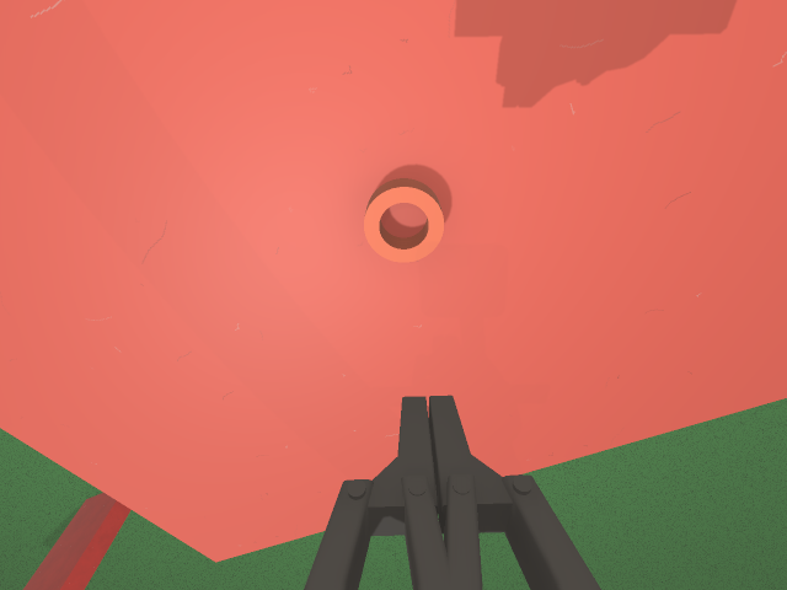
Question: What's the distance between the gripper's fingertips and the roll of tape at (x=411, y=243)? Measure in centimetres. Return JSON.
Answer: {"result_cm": 15.4}

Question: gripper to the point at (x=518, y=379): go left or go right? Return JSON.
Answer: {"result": "right"}

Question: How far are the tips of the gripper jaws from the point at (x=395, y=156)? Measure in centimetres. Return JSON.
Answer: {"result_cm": 17.2}

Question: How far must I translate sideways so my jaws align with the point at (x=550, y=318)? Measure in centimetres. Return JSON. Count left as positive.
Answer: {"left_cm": -11.6}

